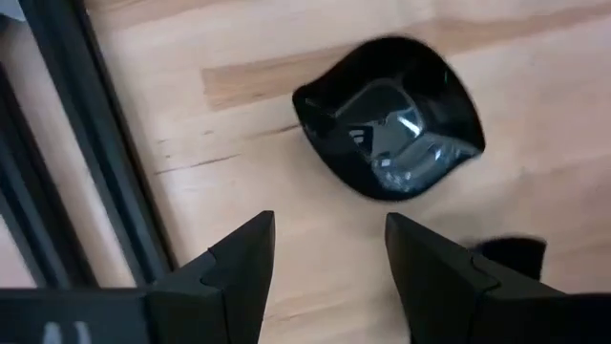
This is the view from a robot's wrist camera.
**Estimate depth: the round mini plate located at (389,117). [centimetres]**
Somewhere near 19.1 cm.

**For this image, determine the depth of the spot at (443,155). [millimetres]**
Estimated at 191 mm.

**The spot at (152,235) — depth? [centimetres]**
It's 19.1 cm away.

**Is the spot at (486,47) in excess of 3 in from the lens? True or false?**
true

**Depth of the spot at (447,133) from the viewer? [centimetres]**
The spot at (447,133) sits about 18.8 cm away.

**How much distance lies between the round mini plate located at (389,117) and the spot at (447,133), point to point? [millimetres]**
My estimate is 37 mm.

